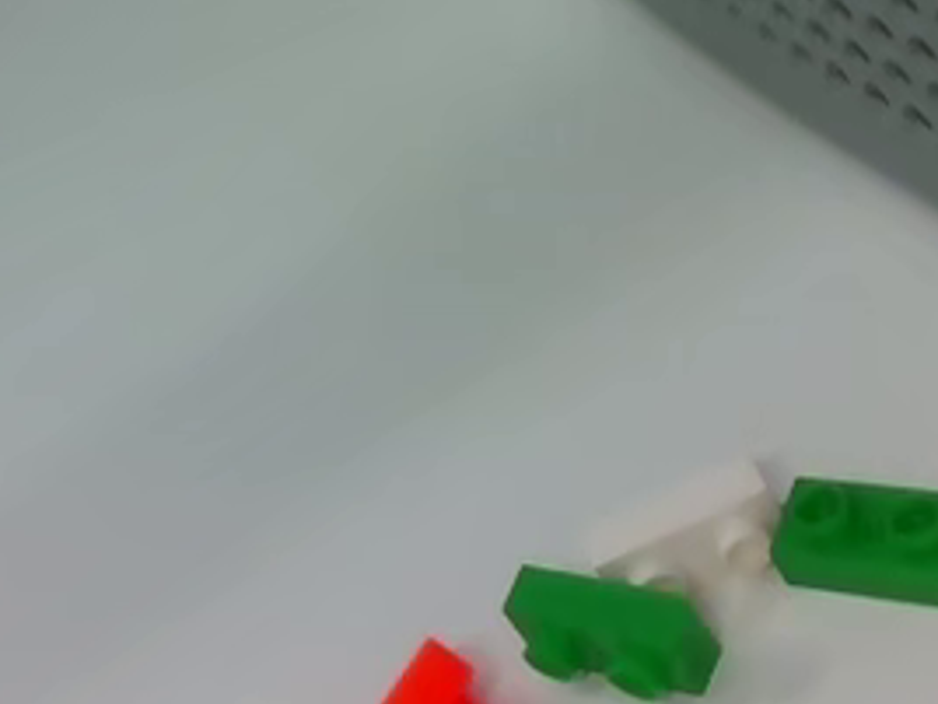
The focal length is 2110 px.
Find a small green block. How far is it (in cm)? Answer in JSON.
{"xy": [852, 537], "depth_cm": 33.7}
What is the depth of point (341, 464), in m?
0.419
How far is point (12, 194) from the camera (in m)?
0.552
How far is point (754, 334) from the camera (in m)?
0.390
